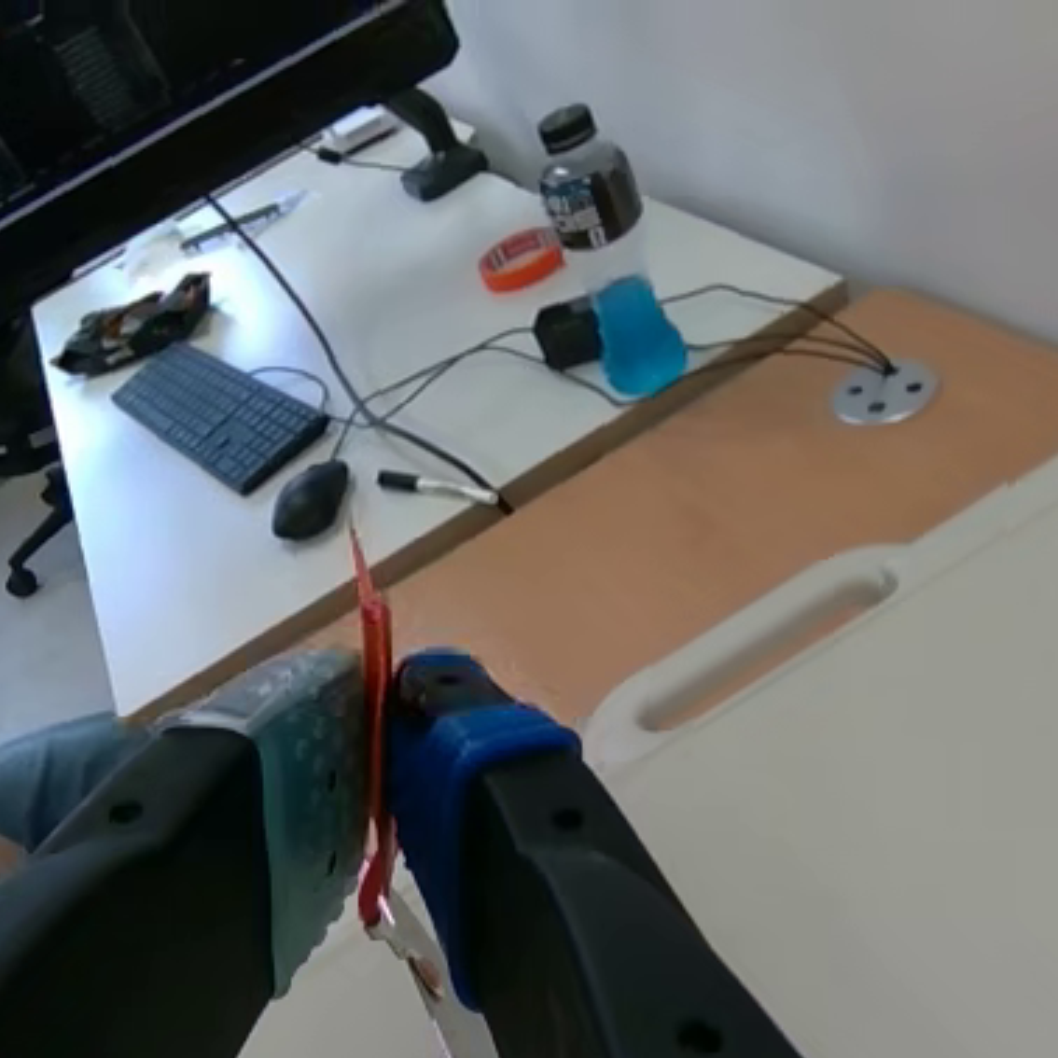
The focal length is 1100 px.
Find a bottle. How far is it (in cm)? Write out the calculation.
Pixel: (591, 188)
Opposite edges: (561, 111), (660, 388)
Apparent size = √((660 − 561)² + (388 − 111)²) = 294 px
Actual size ≈ 22.3 cm
Distance from the camera = focal length × actual size ÷ apparent size = 1100 × 22.3 ÷ 294 = 83.4 cm
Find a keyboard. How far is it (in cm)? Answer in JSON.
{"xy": [236, 426], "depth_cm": 112.2}
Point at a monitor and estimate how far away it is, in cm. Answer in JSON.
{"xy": [12, 132], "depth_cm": 108.7}
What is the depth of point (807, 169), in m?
0.913
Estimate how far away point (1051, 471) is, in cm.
37.6
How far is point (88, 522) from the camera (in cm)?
113.4
